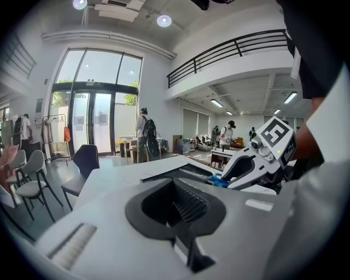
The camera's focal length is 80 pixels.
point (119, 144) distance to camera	2.7 m
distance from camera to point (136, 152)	2.5 m
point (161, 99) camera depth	3.7 m
